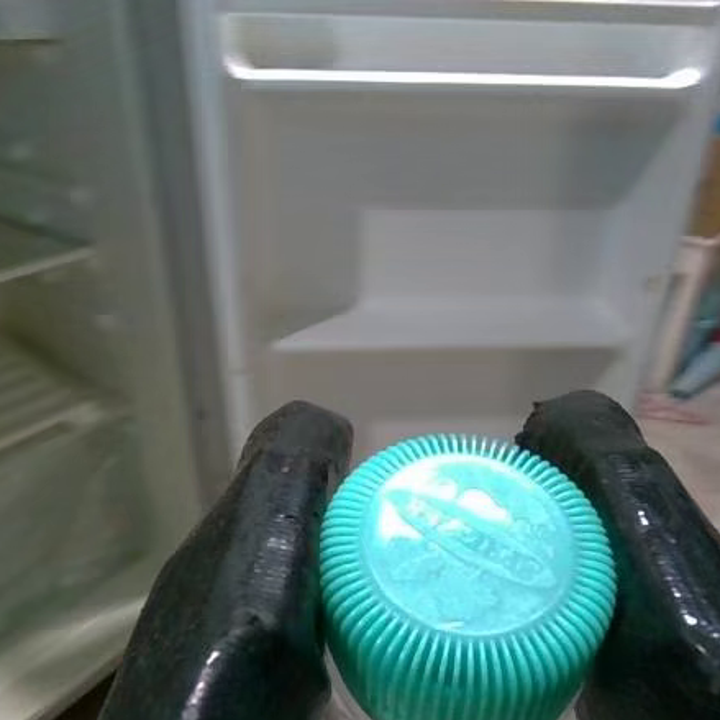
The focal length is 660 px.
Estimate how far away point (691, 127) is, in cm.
47.3
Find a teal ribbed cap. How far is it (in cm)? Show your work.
Pixel: (466, 566)
Opposite edges: (323, 597), (614, 597)
Apparent size = 614 - 323 = 291 px
True size ≈ 3.0 cm
Distance = focal length * true size / apparent size = 660 * 3.0 / 291 = 6.8 cm
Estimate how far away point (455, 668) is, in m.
0.062
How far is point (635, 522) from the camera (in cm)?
6.8
